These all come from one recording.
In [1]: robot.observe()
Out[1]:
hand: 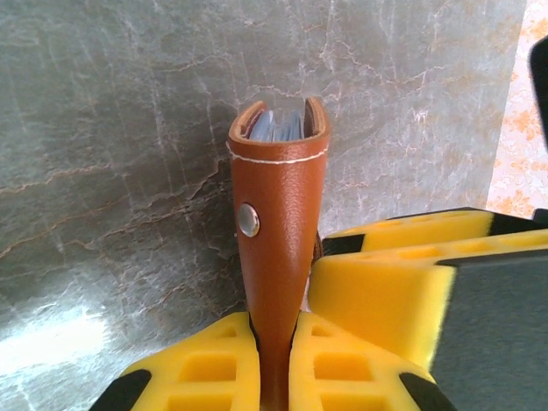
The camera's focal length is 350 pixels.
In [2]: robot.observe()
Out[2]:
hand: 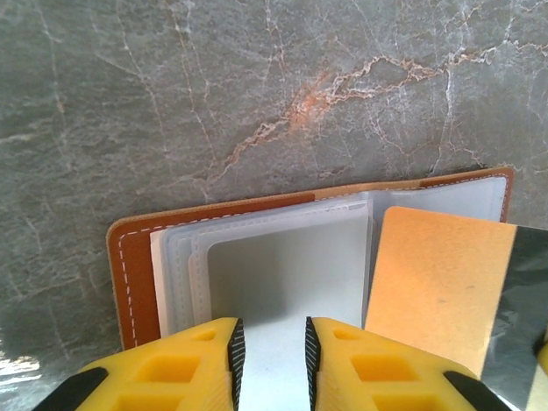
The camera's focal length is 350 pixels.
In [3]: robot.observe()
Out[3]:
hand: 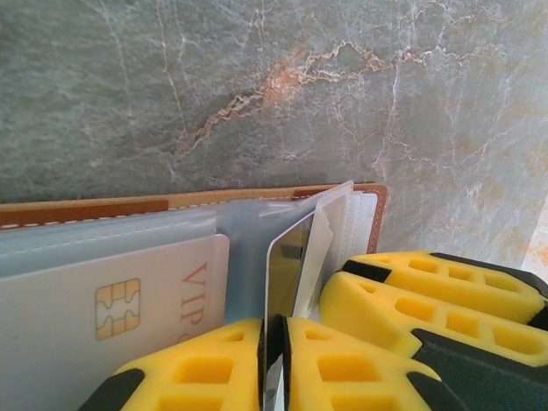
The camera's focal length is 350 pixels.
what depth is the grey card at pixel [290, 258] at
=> 3.8 inches
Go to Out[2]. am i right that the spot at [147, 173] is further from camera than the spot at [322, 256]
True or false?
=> false
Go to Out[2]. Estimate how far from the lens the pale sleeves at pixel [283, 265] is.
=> 4.0 inches
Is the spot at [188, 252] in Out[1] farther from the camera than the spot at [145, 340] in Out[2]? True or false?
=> true
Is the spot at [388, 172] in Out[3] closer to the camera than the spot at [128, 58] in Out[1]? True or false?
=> false
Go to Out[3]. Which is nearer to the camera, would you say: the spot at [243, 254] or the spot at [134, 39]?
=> the spot at [134, 39]
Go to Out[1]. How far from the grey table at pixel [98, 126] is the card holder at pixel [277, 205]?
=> 2.6 inches
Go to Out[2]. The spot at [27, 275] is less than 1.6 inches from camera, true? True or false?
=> false
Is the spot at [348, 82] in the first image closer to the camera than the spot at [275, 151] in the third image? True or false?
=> false
